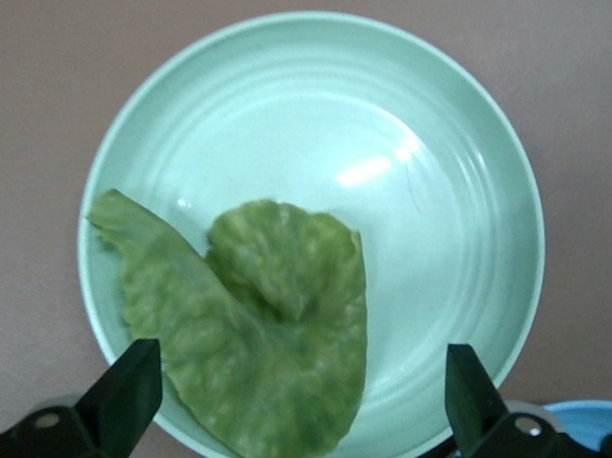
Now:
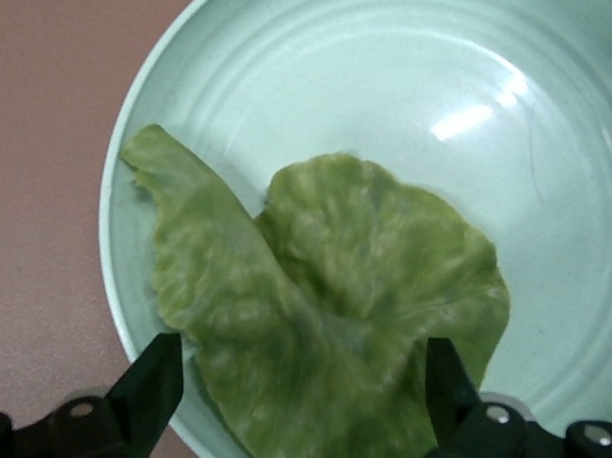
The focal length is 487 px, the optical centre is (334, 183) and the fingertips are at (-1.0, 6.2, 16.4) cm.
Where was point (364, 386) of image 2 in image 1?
[302, 372]
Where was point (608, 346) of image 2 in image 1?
[467, 333]
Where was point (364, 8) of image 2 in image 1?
[272, 80]
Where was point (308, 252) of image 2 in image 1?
[248, 277]
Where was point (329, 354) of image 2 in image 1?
[273, 353]
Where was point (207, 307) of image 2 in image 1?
[172, 329]
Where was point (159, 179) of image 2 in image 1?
[121, 233]
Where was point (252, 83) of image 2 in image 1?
[190, 145]
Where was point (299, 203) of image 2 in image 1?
[236, 240]
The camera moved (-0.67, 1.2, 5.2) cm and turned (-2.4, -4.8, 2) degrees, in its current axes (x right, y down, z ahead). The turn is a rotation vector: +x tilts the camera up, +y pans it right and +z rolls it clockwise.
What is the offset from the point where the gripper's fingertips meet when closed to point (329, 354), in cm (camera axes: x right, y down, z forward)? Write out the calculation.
Match in image 1: (273, 353)
Lens distortion: small, but the parallax is too slight for a reliable depth
Estimated depth ≈ 15.2 cm
Right of the camera = (x − centre x) × depth ÷ focal length = (329 − 334) × 15.2 ÷ 487 = -0.2 cm
Down from the camera = (y − centre y) × depth ÷ focal length = (354 − 183) × 15.2 ÷ 487 = 5.3 cm
From the fingertips = (right, down, depth) − fingertips = (-0.2, 5.3, 15.2) − (-1.0, 6.2, 16.4) = (0.8, -0.9, -1.2) cm
Between the fingers? yes
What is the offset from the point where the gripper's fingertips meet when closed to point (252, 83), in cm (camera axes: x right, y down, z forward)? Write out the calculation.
Match in image 1: (190, 145)
Lens distortion: small
Without the rotation = (190, 145) rotated by (2.4, 4.8, -2) degrees = (231, 130)
Parallax in y = 130 − 83 = 47 px
Pixels from centre = 130 − 183 = -53 px
Depth = (focal length × move down − pixels from centre × move ahead) ÷ parallax = (487 × 1.2 − (-53) × 5.2) ÷ 47 = (584.4 − (-275.6)) ÷ 47 = 860 ÷ 47 = 18.3 cm
Right of the camera = (x − centre x) × depth ÷ focal length = (252 − 334) × 18.3 ÷ 487 = -3.1 cm
Down from the camera = (y − centre y) × depth ÷ focal length = (83 − 183) × 18.3 ÷ 487 = -3.8 cm
From the fingertips = (right, down, depth) − fingertips = (-3.1, -3.8, 18.3) − (-1.0, 6.2, 16.4) = (-2.1, -10.0, 1.9) cm
Between the fingers? no
